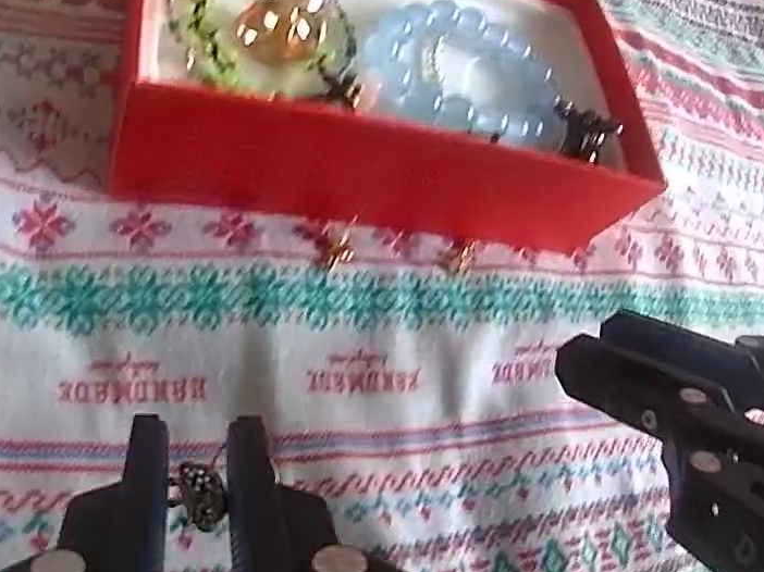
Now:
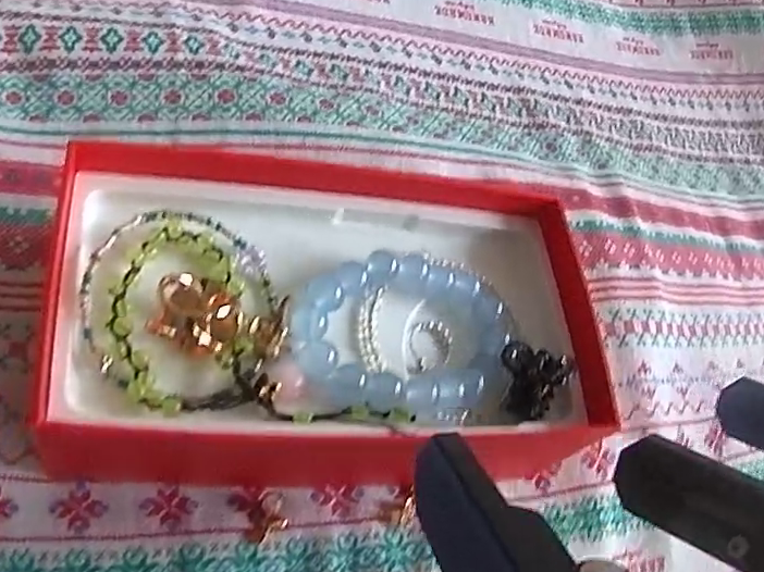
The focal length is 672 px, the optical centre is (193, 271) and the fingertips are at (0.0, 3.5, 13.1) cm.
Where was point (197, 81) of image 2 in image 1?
out of view
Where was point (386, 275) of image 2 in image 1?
[448, 23]
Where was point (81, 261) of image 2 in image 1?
out of view
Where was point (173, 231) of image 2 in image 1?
out of view
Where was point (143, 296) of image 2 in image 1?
[224, 5]
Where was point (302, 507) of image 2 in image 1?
[366, 244]
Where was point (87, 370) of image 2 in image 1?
[172, 63]
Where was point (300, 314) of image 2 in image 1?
[374, 40]
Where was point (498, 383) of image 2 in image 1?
[554, 130]
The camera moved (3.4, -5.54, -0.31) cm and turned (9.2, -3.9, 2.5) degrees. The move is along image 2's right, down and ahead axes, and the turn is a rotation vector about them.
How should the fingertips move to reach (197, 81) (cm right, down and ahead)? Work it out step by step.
Same point in image 1: out of view, so can't triangulate
Estimated depth ≈ 27.1 cm
Right of the camera ≈ 0.2 cm
Down from the camera ≈ -7.9 cm
From the fingertips = (right, down, depth) - fingertips = (0.2, -7.9, 27.1) - (0.0, 3.5, 13.1) = (0.2, -11.4, 14.0) cm
Between the fingers? no
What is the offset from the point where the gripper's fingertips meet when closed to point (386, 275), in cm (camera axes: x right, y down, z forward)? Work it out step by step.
Same point in image 1: (448, 23)
Lens distortion: too large to triangulate
Estimated depth ≈ 21.0 cm
Right of the camera ≈ 6.2 cm
Down from the camera ≈ 0.1 cm
From the fingertips = (right, down, depth) - fingertips = (6.2, 0.1, 21.0) - (0.0, 3.5, 13.1) = (6.2, -3.4, 7.9) cm
Between the fingers? no
